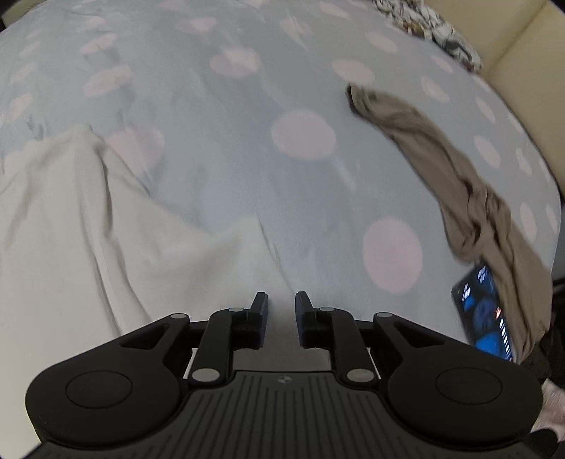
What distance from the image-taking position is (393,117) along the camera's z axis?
0.955 ft

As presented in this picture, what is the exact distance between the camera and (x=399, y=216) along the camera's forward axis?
0.253 meters

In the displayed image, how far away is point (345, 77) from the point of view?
1.063ft

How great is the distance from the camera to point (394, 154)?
0.284 m

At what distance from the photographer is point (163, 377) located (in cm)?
5.3

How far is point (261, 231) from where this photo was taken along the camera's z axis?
21.6 centimetres

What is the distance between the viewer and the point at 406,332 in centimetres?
8.0

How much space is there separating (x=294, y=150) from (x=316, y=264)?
0.380 feet

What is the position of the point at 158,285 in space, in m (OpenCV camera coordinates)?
(-0.096, 0.039, 0.184)

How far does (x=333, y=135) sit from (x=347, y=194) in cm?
7.6

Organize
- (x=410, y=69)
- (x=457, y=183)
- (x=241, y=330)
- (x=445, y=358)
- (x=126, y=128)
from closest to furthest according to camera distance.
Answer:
(x=445, y=358) → (x=241, y=330) → (x=126, y=128) → (x=457, y=183) → (x=410, y=69)

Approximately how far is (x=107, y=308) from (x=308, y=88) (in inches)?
12.69

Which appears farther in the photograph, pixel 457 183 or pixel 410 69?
pixel 410 69

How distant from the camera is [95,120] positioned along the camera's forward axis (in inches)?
8.77

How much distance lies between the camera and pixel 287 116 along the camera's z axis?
10.63 inches

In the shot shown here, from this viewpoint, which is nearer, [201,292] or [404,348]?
[404,348]

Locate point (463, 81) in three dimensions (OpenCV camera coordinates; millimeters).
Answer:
(439, -378, 450)

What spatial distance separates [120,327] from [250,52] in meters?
0.366

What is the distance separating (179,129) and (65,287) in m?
0.187

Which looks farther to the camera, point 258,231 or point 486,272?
point 486,272

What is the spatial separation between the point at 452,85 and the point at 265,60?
0.413m

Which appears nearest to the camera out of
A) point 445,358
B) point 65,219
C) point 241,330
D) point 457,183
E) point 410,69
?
point 445,358

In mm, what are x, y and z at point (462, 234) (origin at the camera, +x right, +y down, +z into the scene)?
(208, -1, 258)
